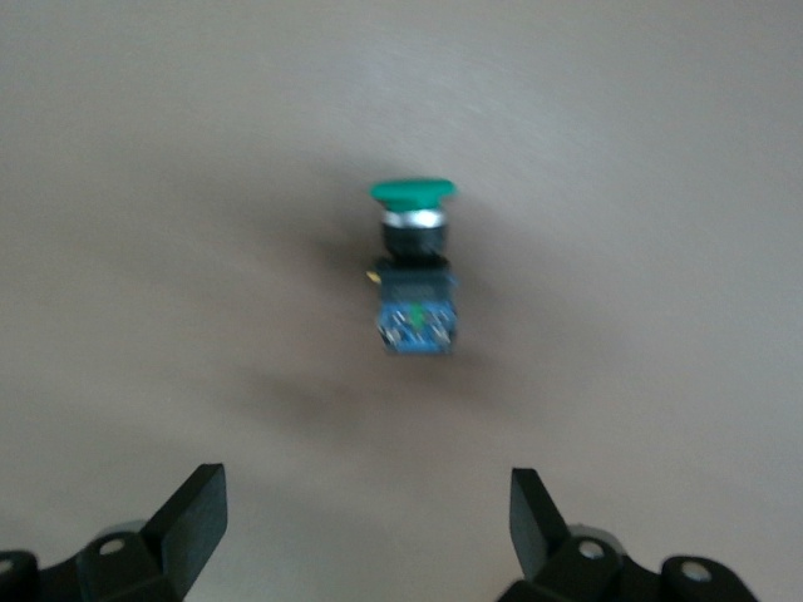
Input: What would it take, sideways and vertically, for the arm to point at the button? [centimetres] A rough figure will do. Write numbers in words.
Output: right by two centimetres, up by seven centimetres
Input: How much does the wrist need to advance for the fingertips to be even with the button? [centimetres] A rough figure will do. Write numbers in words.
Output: seven centimetres
